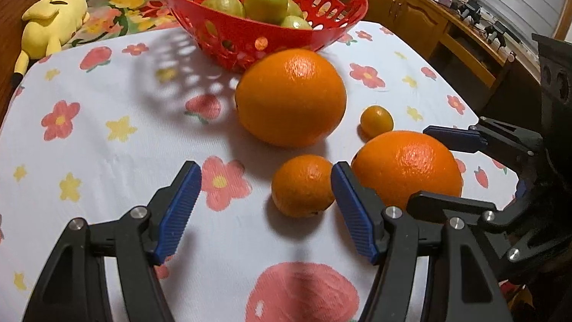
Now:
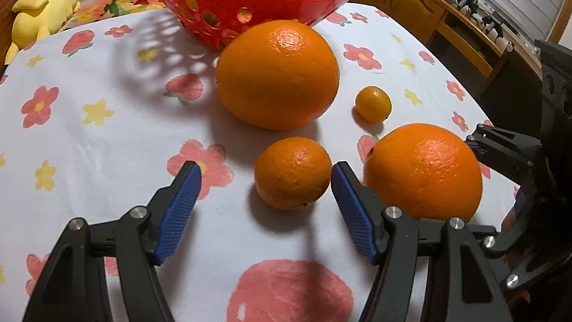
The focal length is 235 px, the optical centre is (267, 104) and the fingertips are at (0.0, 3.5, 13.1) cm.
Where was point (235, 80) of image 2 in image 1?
[255, 105]
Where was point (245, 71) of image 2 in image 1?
[263, 97]
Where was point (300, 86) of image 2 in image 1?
[312, 111]
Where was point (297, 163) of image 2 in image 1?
[310, 178]
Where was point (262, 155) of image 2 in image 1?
[279, 171]
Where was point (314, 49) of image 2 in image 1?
[324, 77]
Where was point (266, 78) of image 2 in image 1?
[282, 104]
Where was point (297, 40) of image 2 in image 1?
[309, 69]
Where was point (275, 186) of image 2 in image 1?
[290, 198]
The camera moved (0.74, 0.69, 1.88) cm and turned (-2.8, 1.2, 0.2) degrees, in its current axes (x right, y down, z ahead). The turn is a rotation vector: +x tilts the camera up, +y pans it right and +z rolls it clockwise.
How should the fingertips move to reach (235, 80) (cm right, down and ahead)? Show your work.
In image 1: (255, 105)
Lens distortion: small
Without the rotation = (255, 105) rotated by (2.8, -1.2, -0.2) degrees = (250, 94)
Parallax in x = 250 - 235 = 15 px
Pixels from centre = 250 - 267 = -17 px
Depth = (focal length × move right - pixels from centre × move ahead) / parallax = (235 × 0.74 - (-17) × 1.88) / 15 = (173.9 - (-31.96)) / 15 = 205.86 / 15 = 13.7 cm
Right of the camera = (x - centre x) × depth / focal length = (235 - 267) × 13.7 / 235 = -1.9 cm
Down from the camera = (y - centre y) × depth / focal length = (80 - 104) × 13.7 / 235 = -1.4 cm
From the fingertips = (right, down, depth) - fingertips = (-1.9, -1.4, 13.7) - (0.0, 3.5, 13.1) = (-1.9, -4.9, 0.6) cm
Between the fingers? no
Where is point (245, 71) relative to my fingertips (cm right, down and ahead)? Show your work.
In image 1: (263, 97)
Lens distortion: small
Without the rotation = (263, 97) rotated by (2.8, -1.2, -0.2) degrees = (258, 85)
Parallax in y = 85 - 71 = 14 px
Pixels from centre = 85 - 104 = -19 px
Depth = (focal length × move down - pixels from centre × move ahead) / parallax = (235 × 0.69 - (-19) × 1.88) / 14 = (162.15 - (-35.72)) / 14 = 197.87 / 14 = 14.1 cm
Right of the camera = (x - centre x) × depth / focal length = (245 - 267) × 14.1 / 235 = -1.3 cm
Down from the camera = (y - centre y) × depth / focal length = (71 - 104) × 14.1 / 235 = -2.0 cm
From the fingertips = (right, down, depth) - fingertips = (-1.3, -2.0, 14.1) - (0.0, 3.5, 13.1) = (-1.3, -5.5, 1.0) cm
Between the fingers? no
